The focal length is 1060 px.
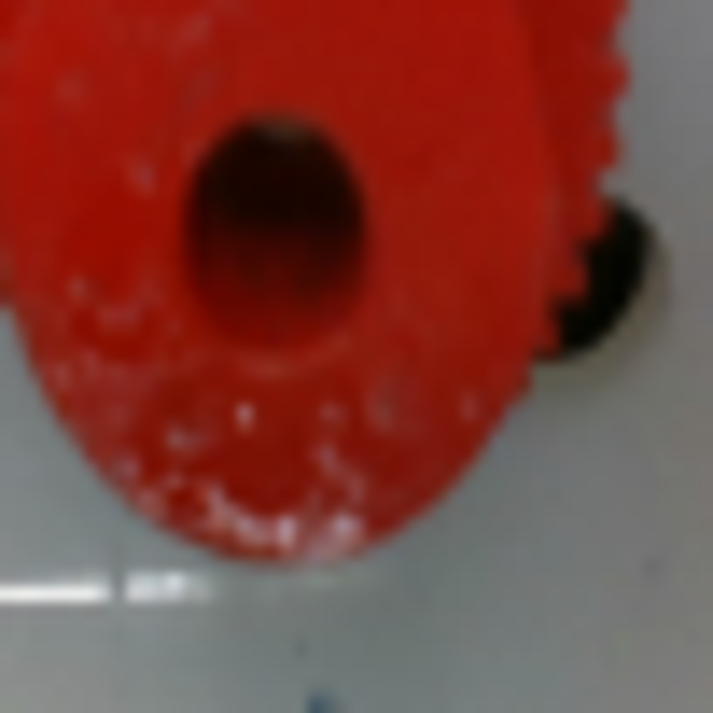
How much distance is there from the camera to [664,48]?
226 millimetres

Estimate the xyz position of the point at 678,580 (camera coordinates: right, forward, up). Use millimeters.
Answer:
(80, 253, -55)

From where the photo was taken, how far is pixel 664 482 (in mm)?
248

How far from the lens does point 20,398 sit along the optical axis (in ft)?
0.82

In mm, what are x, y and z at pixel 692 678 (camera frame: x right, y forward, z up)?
(87, 258, -82)

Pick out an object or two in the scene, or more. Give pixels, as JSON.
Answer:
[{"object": "red gear", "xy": [286, 160]}]

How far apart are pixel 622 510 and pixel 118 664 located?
5.27 inches

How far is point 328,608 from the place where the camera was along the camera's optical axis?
0.839 ft

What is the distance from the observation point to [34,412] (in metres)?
0.25

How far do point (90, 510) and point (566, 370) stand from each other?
0.394 feet

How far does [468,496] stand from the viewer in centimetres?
24.8

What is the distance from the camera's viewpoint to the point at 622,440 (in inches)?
9.66

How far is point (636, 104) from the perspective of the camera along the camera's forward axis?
229 mm

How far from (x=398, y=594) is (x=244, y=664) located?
0.146ft

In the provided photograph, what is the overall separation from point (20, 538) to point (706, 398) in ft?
0.57
